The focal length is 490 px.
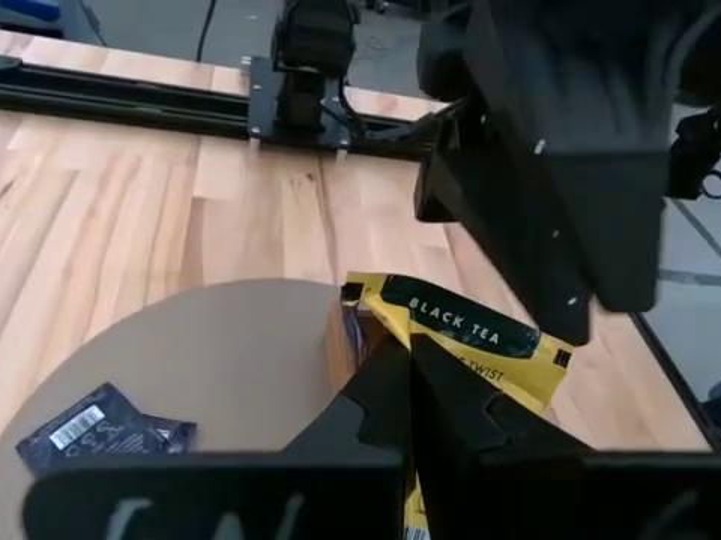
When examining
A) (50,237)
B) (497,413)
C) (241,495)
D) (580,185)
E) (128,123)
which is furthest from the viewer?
(128,123)

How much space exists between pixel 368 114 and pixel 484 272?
0.286 m

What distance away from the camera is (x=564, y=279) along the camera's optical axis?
0.142 meters

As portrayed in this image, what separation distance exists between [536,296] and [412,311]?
0.051m

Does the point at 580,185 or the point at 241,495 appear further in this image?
the point at 580,185

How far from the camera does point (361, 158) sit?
2.063ft

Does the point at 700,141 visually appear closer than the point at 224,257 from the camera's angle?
No

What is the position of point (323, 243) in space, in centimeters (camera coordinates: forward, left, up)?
(50.1, 3.8, 2.7)

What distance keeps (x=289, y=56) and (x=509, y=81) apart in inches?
18.25

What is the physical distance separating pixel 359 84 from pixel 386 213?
91.11 inches

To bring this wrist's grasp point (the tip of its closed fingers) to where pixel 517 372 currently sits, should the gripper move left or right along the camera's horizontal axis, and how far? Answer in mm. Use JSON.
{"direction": "right", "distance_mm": 26}

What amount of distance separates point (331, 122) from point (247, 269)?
0.265 metres

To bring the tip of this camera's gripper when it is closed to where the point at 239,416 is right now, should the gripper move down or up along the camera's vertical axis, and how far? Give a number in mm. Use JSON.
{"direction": "down", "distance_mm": 86}

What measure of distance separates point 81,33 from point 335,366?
2.146m

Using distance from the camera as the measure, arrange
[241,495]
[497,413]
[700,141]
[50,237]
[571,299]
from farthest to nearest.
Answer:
[700,141] > [50,237] > [571,299] > [497,413] > [241,495]

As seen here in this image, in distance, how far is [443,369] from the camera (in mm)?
84

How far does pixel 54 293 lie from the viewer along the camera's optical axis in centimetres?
38.7

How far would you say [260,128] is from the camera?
57.8 centimetres

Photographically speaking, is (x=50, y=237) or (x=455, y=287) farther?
(x=455, y=287)

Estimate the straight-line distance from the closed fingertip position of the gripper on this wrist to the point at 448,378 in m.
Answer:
0.029

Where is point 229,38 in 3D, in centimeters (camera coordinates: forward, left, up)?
(258.4, 69.8, 123.3)

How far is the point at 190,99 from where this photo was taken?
59.7 centimetres

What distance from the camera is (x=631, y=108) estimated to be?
111 mm

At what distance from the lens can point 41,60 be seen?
0.591 metres

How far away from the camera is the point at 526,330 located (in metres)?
0.115

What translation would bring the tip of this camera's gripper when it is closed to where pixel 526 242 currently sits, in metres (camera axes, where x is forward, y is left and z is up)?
(0.039, -0.040, 0.029)

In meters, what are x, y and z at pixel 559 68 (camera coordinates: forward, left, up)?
(0.113, -0.047, 0.047)
